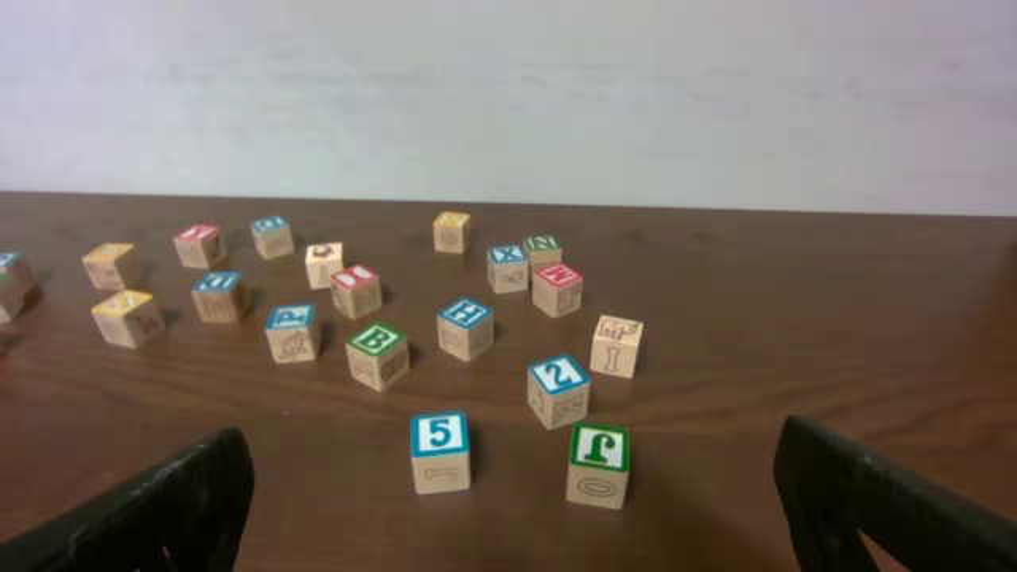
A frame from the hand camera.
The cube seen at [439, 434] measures 2.9 cm across.
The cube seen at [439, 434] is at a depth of 27.6 cm.
